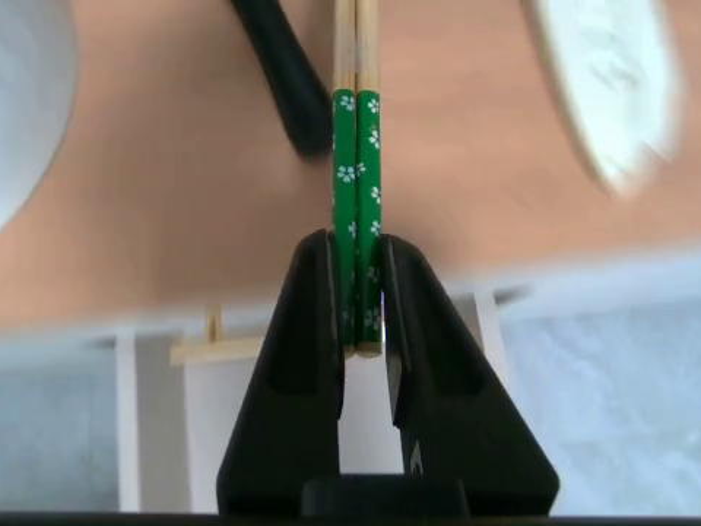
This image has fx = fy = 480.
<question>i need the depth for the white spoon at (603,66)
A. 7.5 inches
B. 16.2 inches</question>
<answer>A.</answer>
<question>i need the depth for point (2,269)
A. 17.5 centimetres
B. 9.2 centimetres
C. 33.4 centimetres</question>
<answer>A.</answer>
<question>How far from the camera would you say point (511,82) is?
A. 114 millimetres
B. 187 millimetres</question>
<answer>B.</answer>
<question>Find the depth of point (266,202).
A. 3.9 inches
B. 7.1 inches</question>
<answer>B.</answer>
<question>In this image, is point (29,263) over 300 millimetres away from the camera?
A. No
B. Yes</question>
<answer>A.</answer>
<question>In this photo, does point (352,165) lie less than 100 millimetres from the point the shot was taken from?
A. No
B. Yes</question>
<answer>A.</answer>
